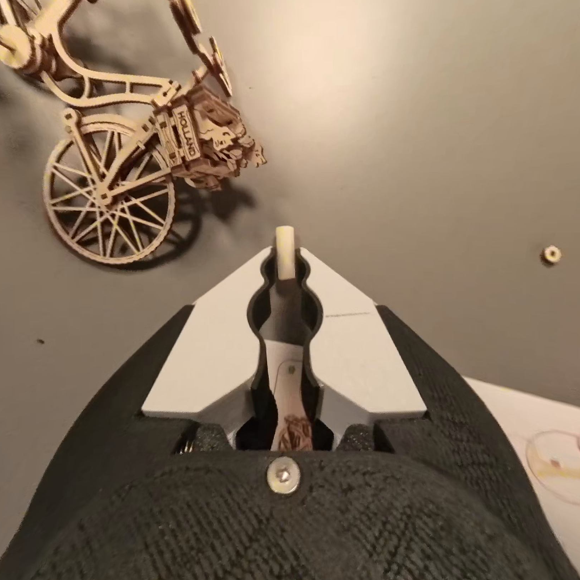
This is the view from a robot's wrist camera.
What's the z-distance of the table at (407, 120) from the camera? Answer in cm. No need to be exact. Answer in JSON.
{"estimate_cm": 16}
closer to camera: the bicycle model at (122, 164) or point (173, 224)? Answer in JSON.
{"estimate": "bicycle model at (122, 164)"}
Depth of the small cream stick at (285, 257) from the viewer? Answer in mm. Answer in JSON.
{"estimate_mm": 146}
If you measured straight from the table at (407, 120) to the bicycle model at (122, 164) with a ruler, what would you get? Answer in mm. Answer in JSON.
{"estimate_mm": 154}
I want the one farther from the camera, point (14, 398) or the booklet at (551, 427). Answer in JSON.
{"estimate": "point (14, 398)"}
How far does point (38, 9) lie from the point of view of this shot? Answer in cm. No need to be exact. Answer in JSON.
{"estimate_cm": 12}
